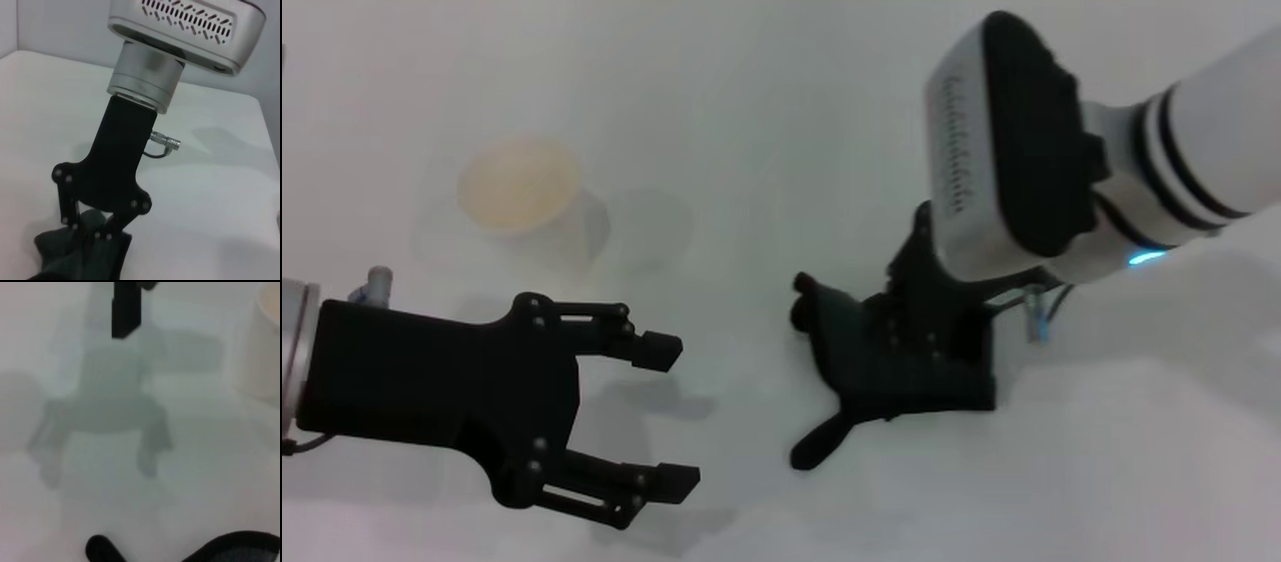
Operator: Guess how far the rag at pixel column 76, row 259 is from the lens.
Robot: Approximately 0.317 m
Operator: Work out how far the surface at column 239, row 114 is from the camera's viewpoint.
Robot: Approximately 0.751 m
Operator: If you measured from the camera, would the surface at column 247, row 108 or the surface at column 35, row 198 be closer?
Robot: The surface at column 35, row 198
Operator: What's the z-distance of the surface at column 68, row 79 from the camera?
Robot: Approximately 0.777 m
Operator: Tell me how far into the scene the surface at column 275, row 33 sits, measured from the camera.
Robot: Approximately 0.777 m
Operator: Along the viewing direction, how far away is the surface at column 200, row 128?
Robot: Approximately 0.666 m
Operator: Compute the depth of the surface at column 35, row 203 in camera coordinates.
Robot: Approximately 0.425 m
